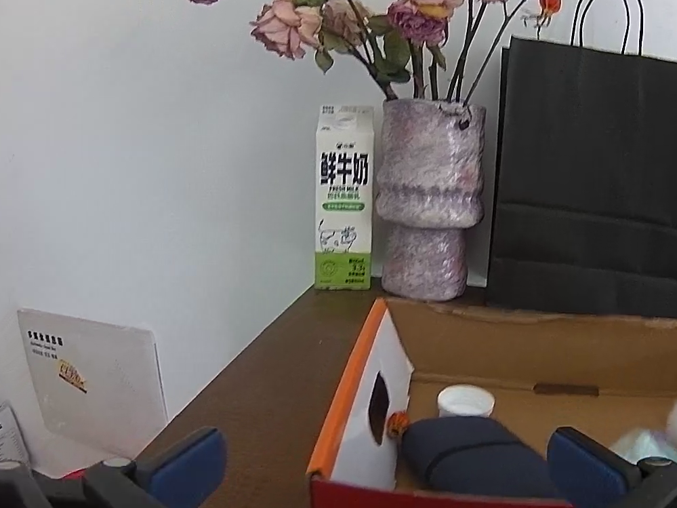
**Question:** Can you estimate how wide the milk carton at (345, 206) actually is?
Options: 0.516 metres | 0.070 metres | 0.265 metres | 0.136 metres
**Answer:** 0.070 metres

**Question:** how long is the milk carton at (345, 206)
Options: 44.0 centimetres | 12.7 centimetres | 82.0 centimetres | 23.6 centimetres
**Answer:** 23.6 centimetres

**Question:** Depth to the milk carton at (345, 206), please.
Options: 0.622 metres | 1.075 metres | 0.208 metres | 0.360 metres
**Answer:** 0.622 metres

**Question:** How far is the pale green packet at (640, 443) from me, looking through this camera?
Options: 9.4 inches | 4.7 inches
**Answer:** 9.4 inches

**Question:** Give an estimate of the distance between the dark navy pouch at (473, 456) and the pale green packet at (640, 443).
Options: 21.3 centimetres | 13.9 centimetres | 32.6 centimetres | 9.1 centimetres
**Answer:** 9.1 centimetres

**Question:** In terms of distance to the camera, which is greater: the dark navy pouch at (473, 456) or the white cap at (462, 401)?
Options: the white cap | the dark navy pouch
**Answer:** the white cap

